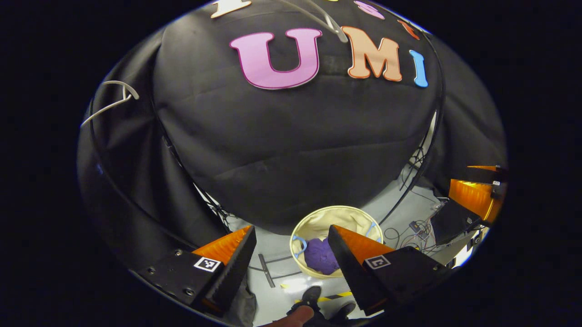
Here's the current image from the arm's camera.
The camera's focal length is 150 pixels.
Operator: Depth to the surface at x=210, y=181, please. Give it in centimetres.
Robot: 58.5 centimetres, roughly.
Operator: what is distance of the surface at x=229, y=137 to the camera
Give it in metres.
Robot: That's 0.489 metres.
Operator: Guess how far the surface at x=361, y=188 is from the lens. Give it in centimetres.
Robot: Somewhere near 83.5 centimetres.
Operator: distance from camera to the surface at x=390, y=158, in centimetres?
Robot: Approximately 70.7 centimetres.
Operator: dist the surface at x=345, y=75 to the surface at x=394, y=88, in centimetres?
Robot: The distance is about 25.5 centimetres.
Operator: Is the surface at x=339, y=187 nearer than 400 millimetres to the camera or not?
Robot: nope
